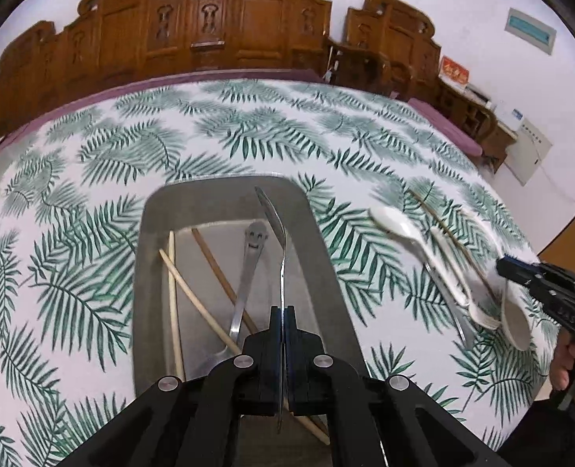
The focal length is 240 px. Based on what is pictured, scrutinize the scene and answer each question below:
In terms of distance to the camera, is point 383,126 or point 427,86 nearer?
point 383,126

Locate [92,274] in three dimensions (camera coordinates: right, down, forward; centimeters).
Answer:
(-17.7, 3.3, 16.5)

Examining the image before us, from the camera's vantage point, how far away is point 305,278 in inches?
7.74

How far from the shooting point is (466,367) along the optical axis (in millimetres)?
161

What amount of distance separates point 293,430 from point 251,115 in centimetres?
42.5

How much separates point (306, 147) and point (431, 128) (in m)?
0.465

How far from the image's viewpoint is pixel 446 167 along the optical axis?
0.402 metres

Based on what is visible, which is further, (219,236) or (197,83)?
(197,83)

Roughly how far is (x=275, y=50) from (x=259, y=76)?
232 mm

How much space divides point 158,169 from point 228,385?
273mm

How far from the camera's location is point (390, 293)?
0.202 metres

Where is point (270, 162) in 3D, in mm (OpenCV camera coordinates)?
(-21, -88, 293)

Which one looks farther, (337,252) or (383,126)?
(383,126)

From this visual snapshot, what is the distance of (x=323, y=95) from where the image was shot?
50.7cm

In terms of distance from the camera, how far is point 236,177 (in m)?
0.185

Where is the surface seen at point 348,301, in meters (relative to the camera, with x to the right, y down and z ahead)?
(0.051, 0.055, 0.191)

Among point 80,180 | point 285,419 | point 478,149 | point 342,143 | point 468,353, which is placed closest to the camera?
point 285,419

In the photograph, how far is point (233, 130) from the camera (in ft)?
1.101

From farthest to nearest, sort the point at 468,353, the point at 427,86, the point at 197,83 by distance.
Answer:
the point at 427,86
the point at 197,83
the point at 468,353

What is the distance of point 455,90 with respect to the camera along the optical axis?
40.39 inches

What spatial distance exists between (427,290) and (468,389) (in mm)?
115

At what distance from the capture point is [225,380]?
6.4cm

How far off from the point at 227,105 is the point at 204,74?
71.9cm
